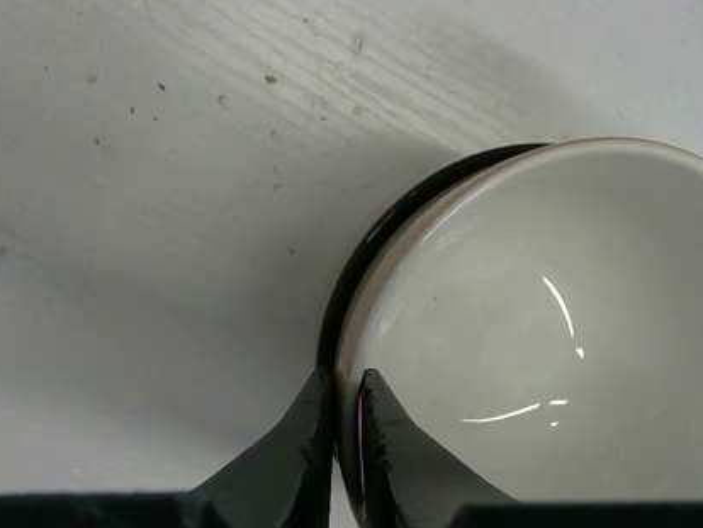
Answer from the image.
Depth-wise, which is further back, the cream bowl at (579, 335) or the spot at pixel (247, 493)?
the cream bowl at (579, 335)
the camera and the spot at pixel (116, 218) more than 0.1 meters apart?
yes
